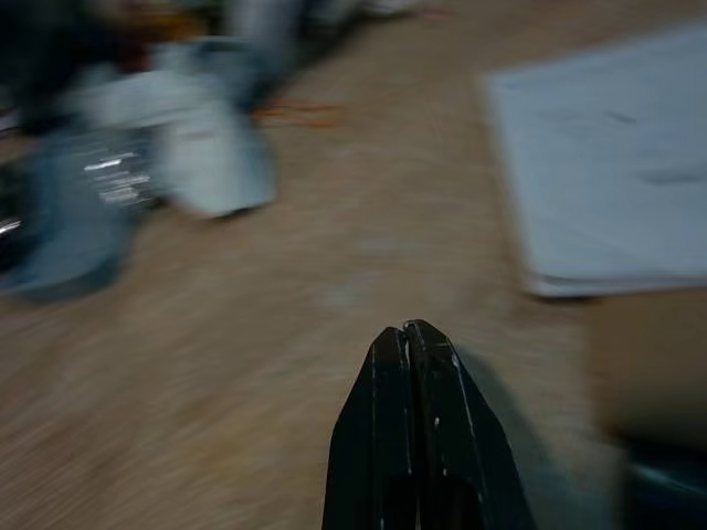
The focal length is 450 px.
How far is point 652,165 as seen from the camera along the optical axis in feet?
0.454

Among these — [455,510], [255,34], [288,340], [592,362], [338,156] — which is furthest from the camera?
[255,34]

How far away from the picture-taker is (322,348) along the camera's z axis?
0.132 m

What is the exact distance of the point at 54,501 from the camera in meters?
0.121

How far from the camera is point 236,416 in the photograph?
123 mm

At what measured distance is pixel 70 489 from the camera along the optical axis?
122 millimetres

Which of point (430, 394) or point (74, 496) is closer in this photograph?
point (430, 394)

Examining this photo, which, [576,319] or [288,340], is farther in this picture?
[288,340]

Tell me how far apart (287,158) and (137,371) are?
116 mm

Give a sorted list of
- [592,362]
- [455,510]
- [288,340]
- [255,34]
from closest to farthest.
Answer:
[455,510]
[592,362]
[288,340]
[255,34]

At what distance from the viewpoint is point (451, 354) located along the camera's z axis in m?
0.083

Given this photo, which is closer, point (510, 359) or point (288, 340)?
point (510, 359)

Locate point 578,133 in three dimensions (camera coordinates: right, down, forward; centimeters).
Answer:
(8.0, -4.7, 16.4)

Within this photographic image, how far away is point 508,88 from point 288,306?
0.436ft

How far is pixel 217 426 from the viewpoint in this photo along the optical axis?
4.81 inches

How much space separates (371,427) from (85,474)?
98 mm

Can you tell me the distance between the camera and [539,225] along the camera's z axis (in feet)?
0.447

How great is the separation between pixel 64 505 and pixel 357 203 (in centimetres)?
13.0

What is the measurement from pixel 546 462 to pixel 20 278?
21.2 cm

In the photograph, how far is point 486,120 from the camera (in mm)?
190

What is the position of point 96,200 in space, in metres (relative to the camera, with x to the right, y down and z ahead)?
(-0.120, -0.028, 0.204)

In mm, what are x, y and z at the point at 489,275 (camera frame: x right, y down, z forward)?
(39, 4, 133)

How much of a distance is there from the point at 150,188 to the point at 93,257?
0.130 feet
